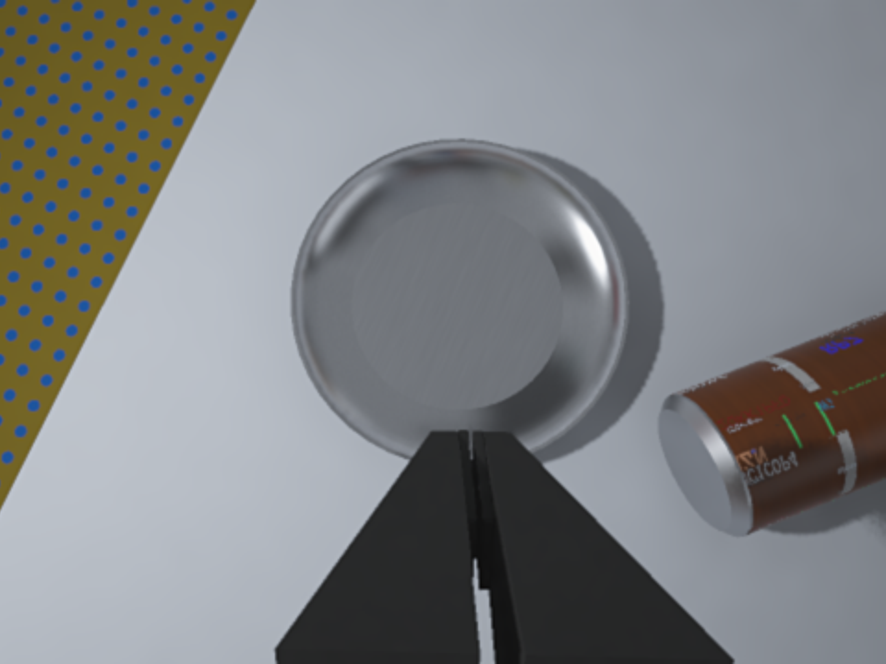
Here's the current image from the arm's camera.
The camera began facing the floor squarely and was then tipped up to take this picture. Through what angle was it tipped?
10°
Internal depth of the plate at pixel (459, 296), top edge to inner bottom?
14 mm
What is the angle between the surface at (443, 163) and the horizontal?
33°
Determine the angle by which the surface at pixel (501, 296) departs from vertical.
90°
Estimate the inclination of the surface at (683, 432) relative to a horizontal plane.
89°
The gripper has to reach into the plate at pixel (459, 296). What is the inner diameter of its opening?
129 mm
